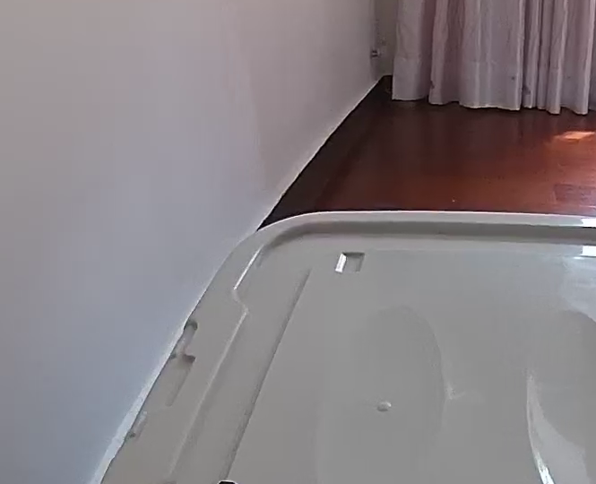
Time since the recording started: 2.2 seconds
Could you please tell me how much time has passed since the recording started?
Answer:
The recording started 2.2 seconds ago.
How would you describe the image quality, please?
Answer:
Slightly soft, with some glare.
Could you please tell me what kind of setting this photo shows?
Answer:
It appears to be an indoor room.
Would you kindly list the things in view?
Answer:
In view are a pale plastic lid or similar moulded surface, a plain wall, a reddish-brown floor and light-coloured curtains.
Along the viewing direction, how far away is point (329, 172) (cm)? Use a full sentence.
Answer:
Relative to the camera, point (329, 172) sits at a depth of 149.6 cm.
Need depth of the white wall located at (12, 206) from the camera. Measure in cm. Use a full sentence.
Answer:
From where the picture was taken, the white wall located at (12, 206) is about 52.1 cm away.
